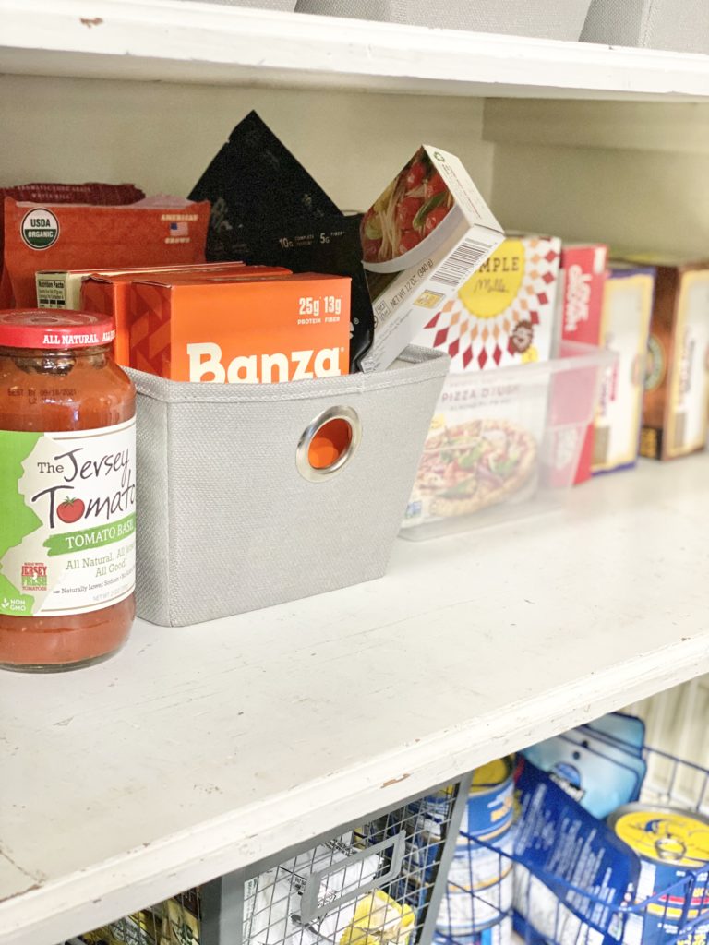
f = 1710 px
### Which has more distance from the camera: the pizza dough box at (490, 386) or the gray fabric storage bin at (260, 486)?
pizza dough box

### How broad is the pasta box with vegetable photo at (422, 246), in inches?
3.1

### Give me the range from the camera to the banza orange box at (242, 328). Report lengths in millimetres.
1001

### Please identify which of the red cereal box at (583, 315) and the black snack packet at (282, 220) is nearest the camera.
black snack packet

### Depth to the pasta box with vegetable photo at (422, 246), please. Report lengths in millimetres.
1063

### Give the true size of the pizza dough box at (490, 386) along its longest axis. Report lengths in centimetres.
21.7

